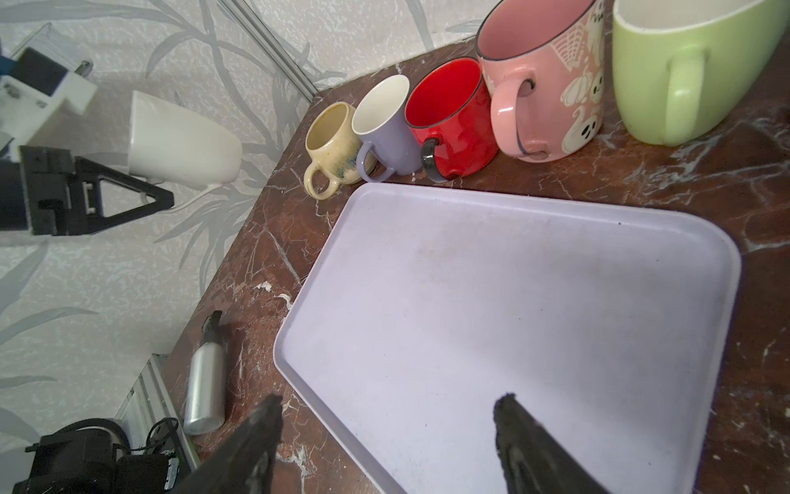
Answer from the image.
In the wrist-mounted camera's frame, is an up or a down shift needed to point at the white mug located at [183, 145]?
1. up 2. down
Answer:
1. up
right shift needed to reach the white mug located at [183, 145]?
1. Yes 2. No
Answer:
2. No
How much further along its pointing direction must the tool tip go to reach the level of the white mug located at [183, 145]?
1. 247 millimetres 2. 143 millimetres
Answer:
1. 247 millimetres
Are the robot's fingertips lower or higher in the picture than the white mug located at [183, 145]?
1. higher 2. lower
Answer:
2. lower
